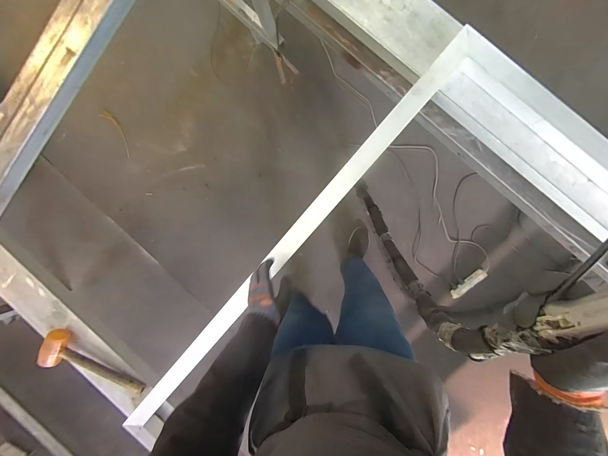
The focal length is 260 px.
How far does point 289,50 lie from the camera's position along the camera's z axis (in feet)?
3.554

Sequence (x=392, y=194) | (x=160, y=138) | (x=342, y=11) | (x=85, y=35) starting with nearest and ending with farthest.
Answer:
(x=342, y=11) → (x=85, y=35) → (x=392, y=194) → (x=160, y=138)

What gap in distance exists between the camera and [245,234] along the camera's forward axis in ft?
4.591

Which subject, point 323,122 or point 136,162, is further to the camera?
point 136,162

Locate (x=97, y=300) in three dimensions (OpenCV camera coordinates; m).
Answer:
(-1.185, 0.416, 1.466)

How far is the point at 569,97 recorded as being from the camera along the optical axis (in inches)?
47.40

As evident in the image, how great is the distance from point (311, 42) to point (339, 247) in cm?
93.4

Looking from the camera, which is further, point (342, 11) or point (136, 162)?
point (136, 162)

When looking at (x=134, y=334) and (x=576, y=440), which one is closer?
(x=576, y=440)

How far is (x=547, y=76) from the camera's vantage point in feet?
3.947

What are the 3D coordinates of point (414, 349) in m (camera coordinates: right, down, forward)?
(0.555, 0.609, 1.281)

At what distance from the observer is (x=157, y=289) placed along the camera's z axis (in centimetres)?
144.0

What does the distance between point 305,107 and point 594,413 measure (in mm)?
1255

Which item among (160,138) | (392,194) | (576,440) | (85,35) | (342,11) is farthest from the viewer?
(160,138)

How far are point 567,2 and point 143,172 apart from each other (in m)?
2.170

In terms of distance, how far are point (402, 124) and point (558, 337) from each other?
0.523m

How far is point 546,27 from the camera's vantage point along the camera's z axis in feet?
3.788

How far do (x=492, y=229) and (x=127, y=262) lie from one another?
193.2 cm

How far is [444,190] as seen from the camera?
1254 mm

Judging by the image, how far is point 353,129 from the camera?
4.321ft

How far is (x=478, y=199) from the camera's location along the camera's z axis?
4.037 ft

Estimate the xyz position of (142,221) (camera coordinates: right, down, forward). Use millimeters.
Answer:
(-912, -37, 1444)

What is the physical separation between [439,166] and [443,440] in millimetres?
1126
